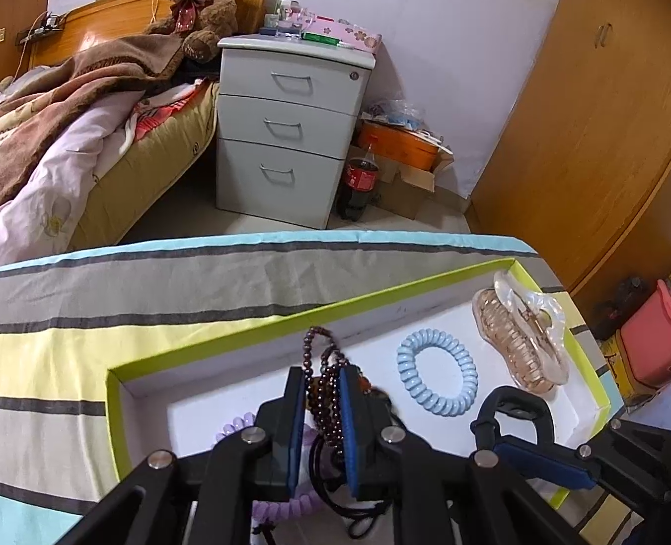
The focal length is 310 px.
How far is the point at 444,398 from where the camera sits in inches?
5.88

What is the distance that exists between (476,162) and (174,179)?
120.2 cm

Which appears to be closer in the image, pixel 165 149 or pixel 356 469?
pixel 356 469

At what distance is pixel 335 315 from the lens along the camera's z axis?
0.147 m

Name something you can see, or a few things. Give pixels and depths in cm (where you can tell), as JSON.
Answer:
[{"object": "wooden wardrobe", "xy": [598, 129]}, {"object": "cola bottle", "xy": [360, 184], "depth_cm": 96.9}, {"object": "bed", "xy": [28, 144]}, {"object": "teddy bear", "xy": [201, 0]}, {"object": "dark beaded bracelet", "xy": [322, 392]}, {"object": "striped cloth", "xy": [126, 313], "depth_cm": 14.3}]

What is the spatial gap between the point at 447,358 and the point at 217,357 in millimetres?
133

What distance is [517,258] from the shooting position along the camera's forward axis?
28.5 cm

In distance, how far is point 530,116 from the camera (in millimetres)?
849

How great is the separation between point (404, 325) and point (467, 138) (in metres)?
1.261

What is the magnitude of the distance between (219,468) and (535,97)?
1.287 m

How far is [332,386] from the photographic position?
0.123 m

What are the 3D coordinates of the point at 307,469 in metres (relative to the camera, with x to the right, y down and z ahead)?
(-0.011, 0.082, 0.109)

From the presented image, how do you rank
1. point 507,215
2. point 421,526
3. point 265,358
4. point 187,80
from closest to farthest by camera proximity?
1. point 421,526
2. point 265,358
3. point 187,80
4. point 507,215

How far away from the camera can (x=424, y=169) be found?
1050 millimetres

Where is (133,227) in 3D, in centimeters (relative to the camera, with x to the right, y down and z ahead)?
(-62.5, -15.3, 79.9)

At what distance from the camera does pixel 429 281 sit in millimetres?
174

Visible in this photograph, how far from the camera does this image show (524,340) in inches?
6.38

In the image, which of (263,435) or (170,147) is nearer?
(263,435)
